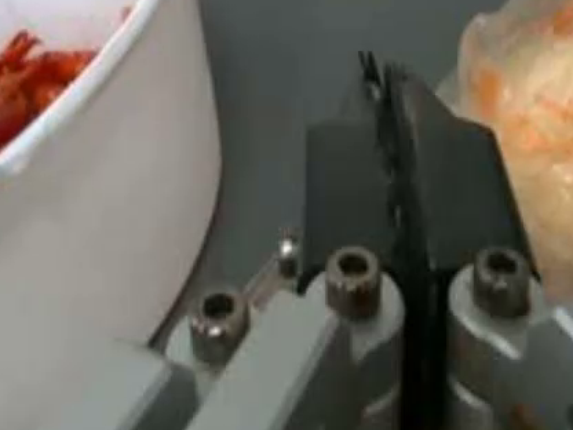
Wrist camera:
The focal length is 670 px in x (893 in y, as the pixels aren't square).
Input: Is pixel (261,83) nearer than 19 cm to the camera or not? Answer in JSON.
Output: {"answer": false}
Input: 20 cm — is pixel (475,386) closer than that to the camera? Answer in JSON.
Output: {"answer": true}
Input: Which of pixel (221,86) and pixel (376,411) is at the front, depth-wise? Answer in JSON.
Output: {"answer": "pixel (376,411)"}
